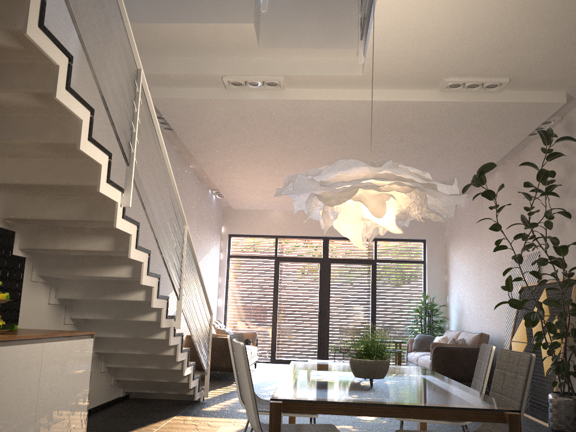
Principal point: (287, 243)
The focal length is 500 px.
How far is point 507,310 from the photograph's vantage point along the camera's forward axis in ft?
24.1

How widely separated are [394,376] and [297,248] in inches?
340

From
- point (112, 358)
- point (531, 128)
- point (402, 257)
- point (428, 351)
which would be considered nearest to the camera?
point (112, 358)

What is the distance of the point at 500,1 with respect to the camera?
390cm

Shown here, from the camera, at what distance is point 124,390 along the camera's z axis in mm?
5813

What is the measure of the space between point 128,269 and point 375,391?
2341 mm

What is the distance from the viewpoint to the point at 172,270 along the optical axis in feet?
14.6

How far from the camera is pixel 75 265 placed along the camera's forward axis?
395cm

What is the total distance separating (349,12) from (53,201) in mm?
3476

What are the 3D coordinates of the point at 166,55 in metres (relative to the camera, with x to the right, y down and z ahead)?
(-1.29, -1.99, 5.30)

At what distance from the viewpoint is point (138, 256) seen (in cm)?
373

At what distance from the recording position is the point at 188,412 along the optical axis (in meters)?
5.33

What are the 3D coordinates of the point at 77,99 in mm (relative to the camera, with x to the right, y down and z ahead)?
(-1152, -788, 2732)

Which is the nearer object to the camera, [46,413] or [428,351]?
[46,413]

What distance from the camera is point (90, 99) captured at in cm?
482

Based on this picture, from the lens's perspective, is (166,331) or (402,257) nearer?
(166,331)

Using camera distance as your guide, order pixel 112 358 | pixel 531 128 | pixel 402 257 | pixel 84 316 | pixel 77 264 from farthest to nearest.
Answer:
pixel 402 257 > pixel 531 128 > pixel 112 358 > pixel 84 316 > pixel 77 264

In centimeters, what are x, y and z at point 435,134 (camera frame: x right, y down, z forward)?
(189, -139, 637)

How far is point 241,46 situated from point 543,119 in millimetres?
3557

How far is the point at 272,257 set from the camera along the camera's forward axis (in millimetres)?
11537

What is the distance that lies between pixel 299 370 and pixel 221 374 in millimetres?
5894

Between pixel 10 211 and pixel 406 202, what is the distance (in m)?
2.65

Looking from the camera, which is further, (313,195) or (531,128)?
(531,128)
